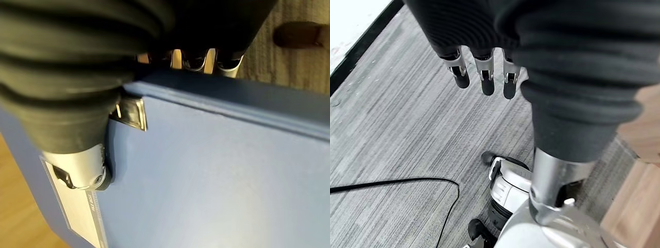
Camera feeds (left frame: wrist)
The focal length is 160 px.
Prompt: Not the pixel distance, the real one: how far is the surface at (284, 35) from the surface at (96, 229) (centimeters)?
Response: 67.0

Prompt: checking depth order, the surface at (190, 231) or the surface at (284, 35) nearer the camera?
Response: surface at (190, 231)

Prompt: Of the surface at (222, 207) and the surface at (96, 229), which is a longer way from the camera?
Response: surface at (96, 229)

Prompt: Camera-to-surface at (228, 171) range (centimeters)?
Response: 5.7

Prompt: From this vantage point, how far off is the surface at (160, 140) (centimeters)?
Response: 6.6

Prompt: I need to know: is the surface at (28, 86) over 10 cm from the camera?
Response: No

